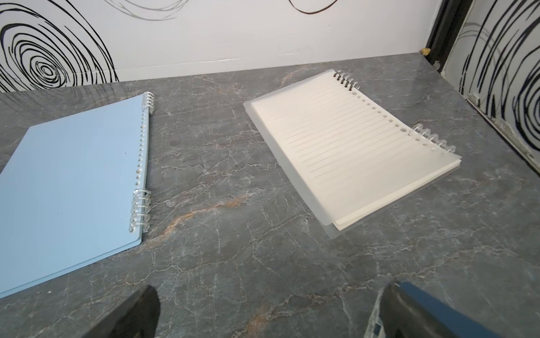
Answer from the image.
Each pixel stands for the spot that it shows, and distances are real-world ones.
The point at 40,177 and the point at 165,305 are 24.3 centimeters apart.
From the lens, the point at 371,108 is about 29.0 centimeters away.
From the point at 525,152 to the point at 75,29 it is 72.8 centimeters.
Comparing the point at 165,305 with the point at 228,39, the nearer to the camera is the point at 165,305.
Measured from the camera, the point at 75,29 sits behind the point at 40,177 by 14.1 centimeters.
